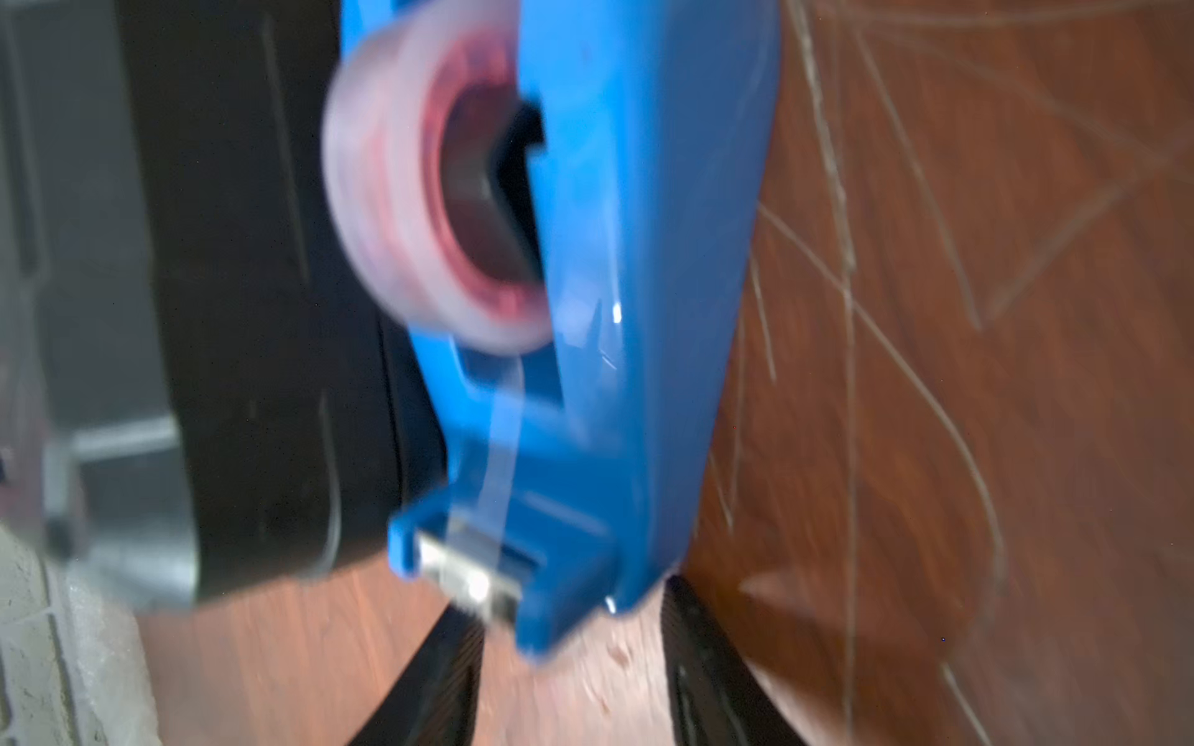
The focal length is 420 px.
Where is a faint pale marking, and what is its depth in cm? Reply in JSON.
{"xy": [756, 283], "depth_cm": 8.0}
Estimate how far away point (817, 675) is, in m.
0.08
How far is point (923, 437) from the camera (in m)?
0.07
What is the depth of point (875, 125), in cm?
6.8
